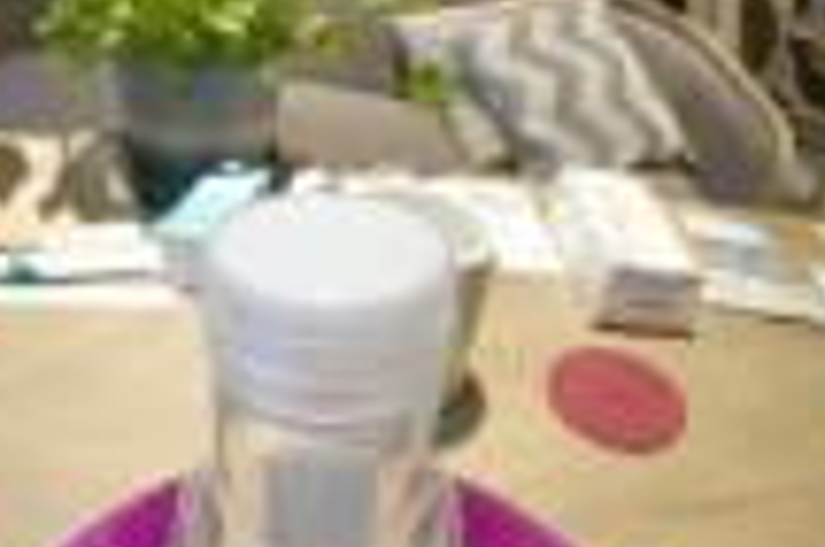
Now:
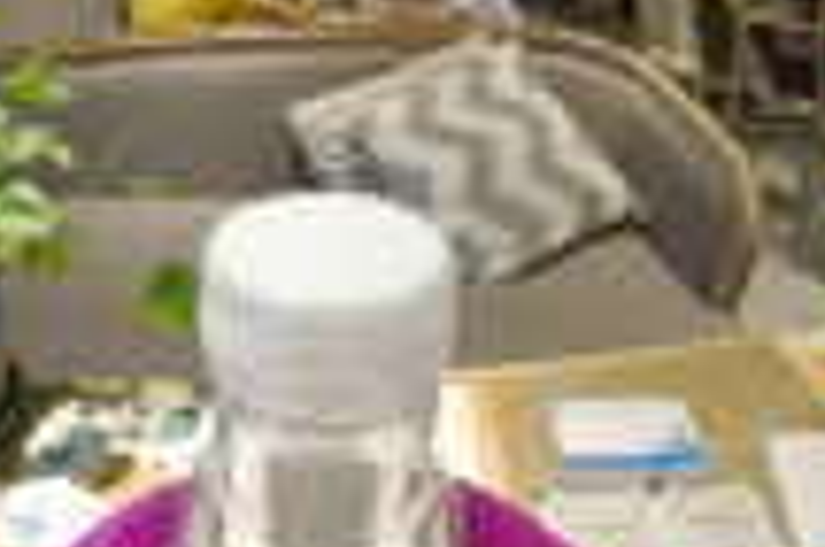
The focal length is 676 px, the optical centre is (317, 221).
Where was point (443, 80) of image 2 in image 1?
[538, 15]
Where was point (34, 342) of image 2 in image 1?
hidden
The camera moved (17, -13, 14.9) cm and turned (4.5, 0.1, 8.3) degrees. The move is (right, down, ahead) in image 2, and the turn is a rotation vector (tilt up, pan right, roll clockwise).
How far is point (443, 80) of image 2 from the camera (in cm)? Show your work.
Same point in image 1: (538, 15)
Lens distortion: too large to triangulate
Estimated depth ≈ 118.9 cm
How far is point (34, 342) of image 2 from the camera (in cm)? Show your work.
Same point in image 1: hidden, so can't triangulate
Estimated depth ≈ 89.3 cm
